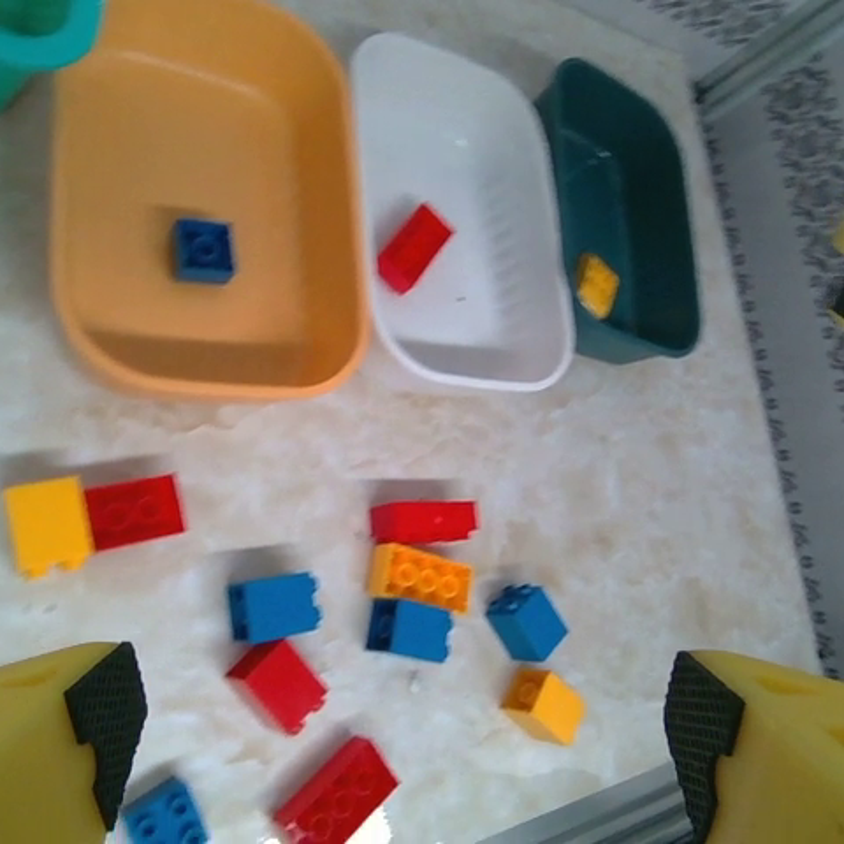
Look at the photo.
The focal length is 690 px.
> Suppose the photo fades out column by column, beginning on the right. Is the orange tray seen at 206,109 gone before the middle of the picture?
no
> If the blue brick seen at 273,607 is towed to the left on screen, is it being pulled toward the small yellow-orange hollow plastic brick seen at 405,572?
no
> Tap the small yellow-orange hollow plastic brick seen at 405,572 on its side nearest the blue brick seen at 273,607. Does it scoot right or left as the camera sees it?
right
